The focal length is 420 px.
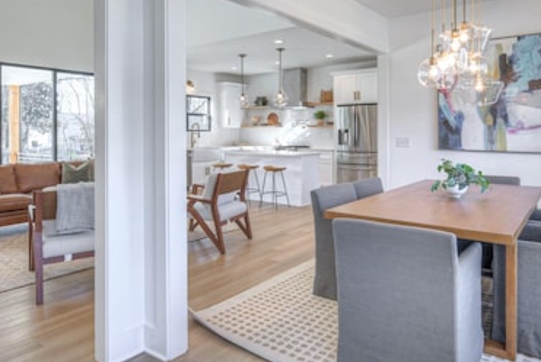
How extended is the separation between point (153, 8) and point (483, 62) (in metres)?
2.52

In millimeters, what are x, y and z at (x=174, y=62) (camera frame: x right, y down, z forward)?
(-521, -647, 2195)

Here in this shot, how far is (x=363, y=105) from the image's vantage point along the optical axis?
730cm

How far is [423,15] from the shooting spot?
196 inches

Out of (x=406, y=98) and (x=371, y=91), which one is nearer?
(x=406, y=98)

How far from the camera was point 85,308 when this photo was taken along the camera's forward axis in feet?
10.00

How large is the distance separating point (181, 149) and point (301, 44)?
16.6 ft

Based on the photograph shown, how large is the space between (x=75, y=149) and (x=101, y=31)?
6341 millimetres

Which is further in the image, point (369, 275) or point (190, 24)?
point (190, 24)

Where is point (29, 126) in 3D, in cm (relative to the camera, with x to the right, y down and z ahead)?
(-415, -96, 710)

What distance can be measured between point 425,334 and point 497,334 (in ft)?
2.51

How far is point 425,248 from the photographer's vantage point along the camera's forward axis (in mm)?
1861

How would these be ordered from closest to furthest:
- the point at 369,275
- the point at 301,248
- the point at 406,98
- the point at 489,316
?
the point at 369,275
the point at 489,316
the point at 301,248
the point at 406,98

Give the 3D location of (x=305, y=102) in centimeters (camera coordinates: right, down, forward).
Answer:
(76, -174, 906)

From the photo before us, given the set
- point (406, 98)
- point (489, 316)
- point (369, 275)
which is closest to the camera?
point (369, 275)

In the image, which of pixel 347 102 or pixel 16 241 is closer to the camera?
pixel 16 241

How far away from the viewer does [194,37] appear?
668 centimetres

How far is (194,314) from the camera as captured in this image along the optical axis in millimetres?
2890

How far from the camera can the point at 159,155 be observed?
2266 mm

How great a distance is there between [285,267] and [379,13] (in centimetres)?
330

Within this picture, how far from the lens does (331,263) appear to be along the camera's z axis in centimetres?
310

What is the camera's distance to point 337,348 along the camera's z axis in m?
2.32

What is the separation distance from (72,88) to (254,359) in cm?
683
